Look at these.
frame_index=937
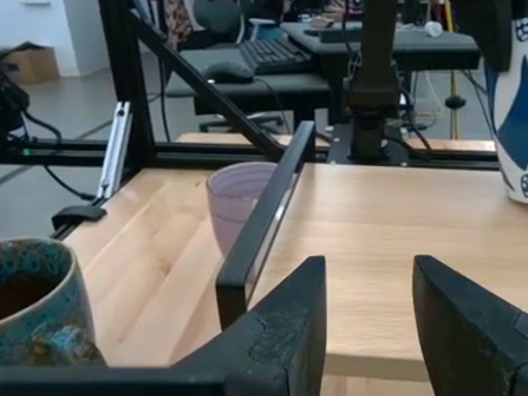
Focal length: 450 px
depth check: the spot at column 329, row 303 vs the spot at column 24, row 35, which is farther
spot at column 24, row 35
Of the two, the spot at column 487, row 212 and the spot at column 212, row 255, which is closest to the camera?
spot at column 487, row 212
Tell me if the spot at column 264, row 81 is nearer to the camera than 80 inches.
Yes.
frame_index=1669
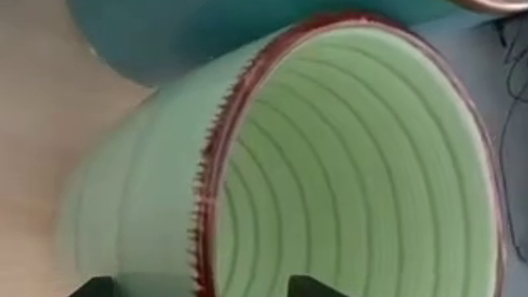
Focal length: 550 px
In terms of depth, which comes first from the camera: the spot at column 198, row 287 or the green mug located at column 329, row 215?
spot at column 198, row 287
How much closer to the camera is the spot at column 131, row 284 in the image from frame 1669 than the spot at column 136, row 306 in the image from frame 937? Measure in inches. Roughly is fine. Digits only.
14
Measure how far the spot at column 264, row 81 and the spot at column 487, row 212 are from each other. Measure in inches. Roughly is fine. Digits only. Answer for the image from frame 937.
32
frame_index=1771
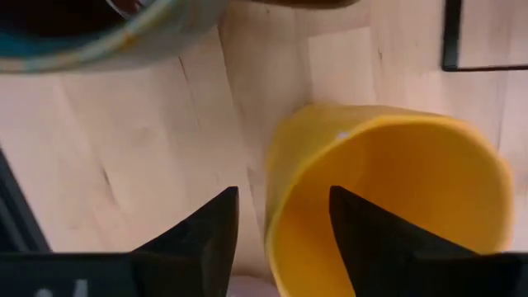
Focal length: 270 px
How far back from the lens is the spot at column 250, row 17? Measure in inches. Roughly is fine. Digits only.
6
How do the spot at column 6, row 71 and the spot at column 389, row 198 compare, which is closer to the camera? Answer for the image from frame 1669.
spot at column 389, row 198
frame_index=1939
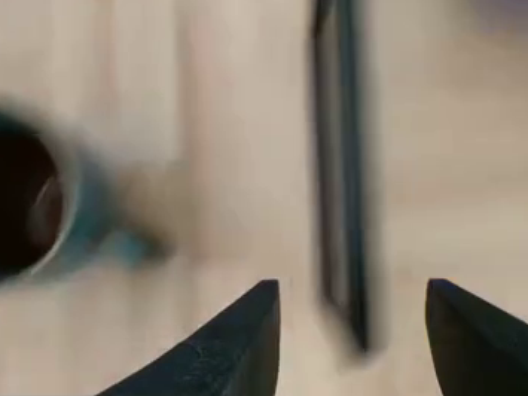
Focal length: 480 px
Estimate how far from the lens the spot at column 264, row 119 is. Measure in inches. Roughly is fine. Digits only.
14
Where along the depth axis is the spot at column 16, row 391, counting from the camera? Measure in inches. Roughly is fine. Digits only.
13
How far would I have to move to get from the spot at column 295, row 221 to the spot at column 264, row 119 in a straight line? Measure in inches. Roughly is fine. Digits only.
3
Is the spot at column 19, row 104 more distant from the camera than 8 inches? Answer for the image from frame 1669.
No.
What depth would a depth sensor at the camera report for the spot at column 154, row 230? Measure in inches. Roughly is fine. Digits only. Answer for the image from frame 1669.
4
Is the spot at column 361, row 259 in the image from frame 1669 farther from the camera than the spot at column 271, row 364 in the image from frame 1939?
Yes.
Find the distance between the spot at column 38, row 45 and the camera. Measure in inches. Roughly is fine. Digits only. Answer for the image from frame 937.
184
